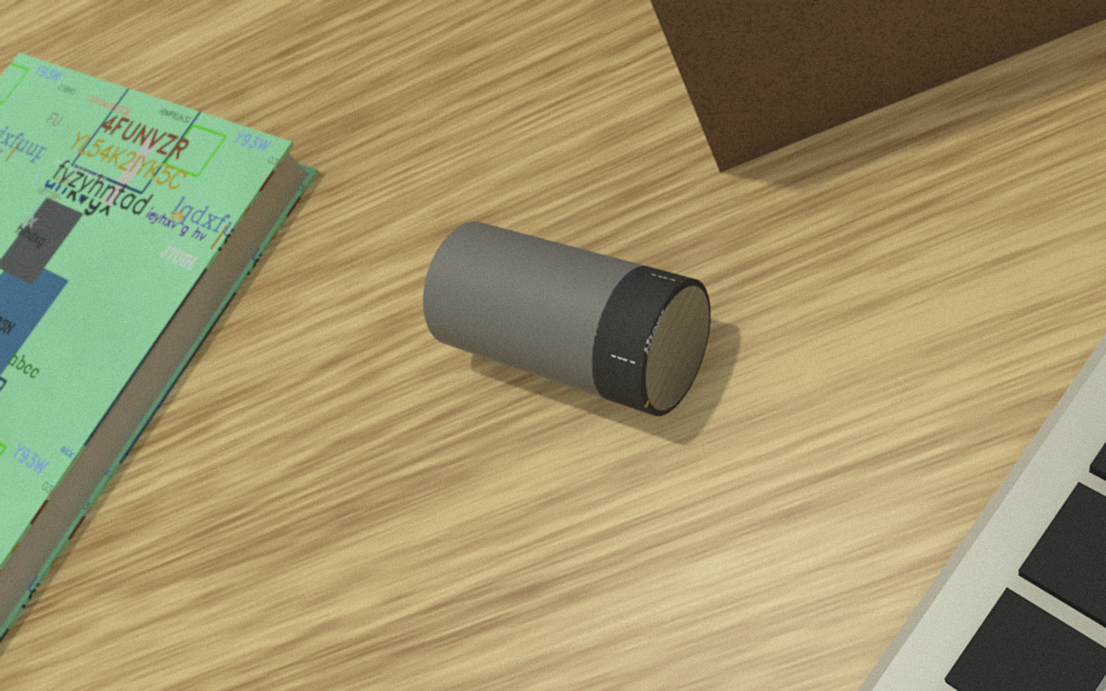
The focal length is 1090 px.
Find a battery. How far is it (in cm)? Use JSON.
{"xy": [568, 315], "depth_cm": 19.4}
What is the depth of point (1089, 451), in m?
0.16
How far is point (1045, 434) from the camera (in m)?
0.17
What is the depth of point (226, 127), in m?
0.27
